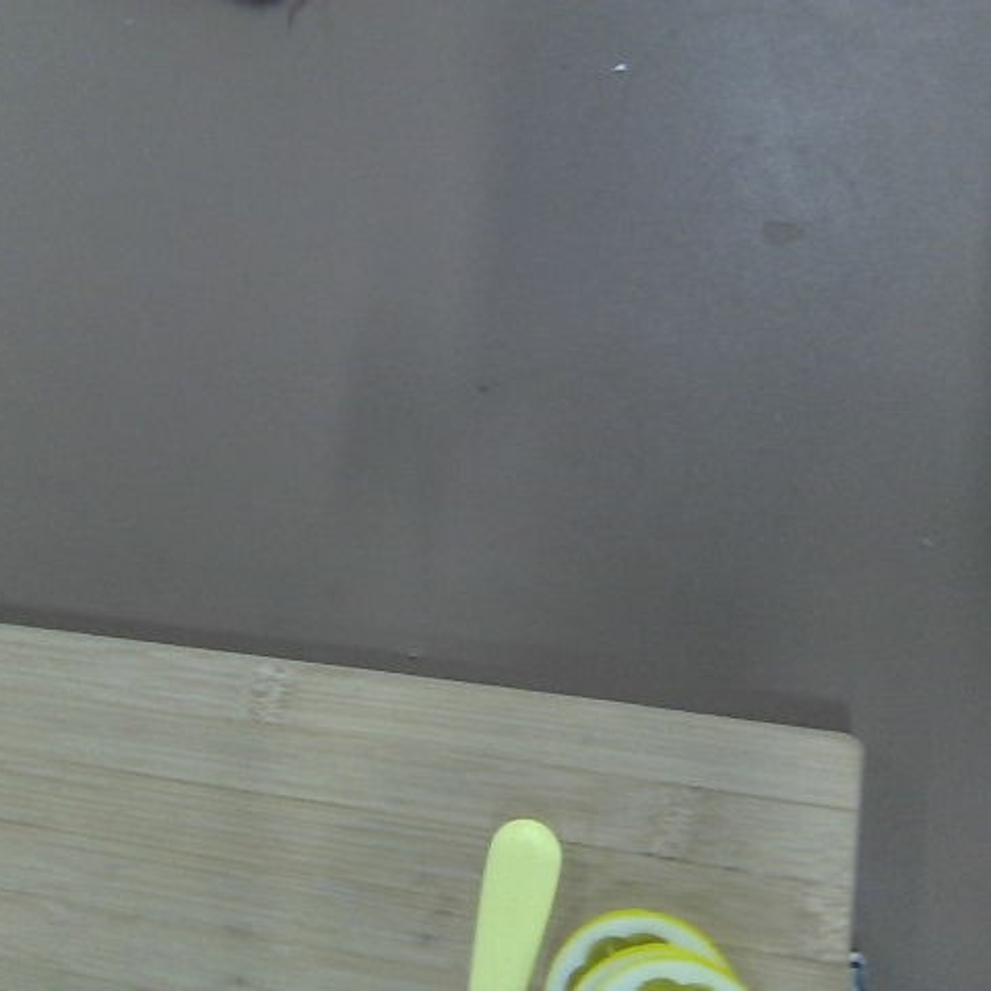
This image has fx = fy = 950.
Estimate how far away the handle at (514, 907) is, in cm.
29.3
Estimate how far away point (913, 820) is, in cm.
29.1
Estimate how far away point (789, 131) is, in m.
0.319
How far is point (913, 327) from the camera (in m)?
0.306
